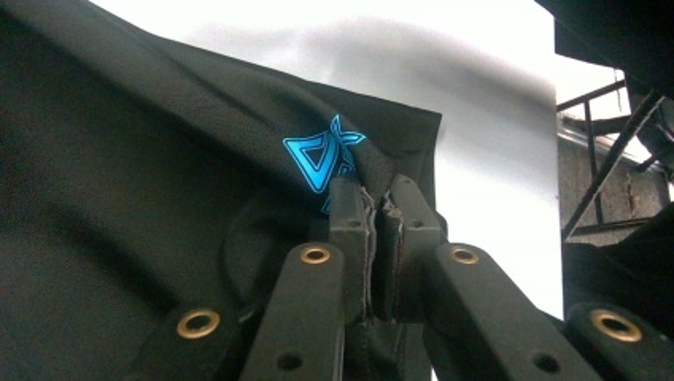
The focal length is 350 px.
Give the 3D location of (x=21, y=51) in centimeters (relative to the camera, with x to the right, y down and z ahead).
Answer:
(-16.9, -7.5, 18.4)

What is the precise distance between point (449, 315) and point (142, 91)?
178mm

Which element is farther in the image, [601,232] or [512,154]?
[601,232]

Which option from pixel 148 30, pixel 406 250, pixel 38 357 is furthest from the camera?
pixel 148 30

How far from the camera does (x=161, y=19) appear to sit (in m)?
0.214

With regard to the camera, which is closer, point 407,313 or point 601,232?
point 407,313

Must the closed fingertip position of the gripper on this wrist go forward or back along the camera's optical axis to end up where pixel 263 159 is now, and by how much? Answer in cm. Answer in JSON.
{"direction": "forward", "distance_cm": 4.7}

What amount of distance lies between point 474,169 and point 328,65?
10.9 centimetres

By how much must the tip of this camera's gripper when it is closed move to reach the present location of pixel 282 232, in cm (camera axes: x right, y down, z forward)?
(-3.5, 1.2, 4.6)

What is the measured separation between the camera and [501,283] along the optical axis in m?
0.064

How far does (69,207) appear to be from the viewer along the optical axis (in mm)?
141

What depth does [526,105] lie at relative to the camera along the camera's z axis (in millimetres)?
231

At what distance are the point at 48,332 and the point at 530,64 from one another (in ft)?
1.040

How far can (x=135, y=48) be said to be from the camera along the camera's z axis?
7.20 inches

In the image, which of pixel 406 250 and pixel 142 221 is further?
pixel 142 221

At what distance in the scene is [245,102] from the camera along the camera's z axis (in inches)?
7.16

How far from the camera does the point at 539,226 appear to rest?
0.615 feet

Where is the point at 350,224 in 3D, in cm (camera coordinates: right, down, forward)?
(0.3, 0.8, 8.3)

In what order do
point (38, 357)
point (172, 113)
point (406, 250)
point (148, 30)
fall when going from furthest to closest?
1. point (148, 30)
2. point (172, 113)
3. point (38, 357)
4. point (406, 250)

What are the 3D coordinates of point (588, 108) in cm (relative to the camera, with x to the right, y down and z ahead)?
(69.5, -22.7, 94.4)

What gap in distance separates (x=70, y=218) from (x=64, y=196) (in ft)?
0.040

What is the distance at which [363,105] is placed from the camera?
0.639 ft

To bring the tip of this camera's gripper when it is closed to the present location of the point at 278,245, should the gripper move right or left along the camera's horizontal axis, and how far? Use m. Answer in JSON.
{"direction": "left", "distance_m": 0.036}

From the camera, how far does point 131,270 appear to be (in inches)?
5.22

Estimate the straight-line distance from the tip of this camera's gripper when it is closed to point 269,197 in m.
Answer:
0.068

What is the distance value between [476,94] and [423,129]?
0.065 meters

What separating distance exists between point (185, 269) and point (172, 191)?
0.141ft
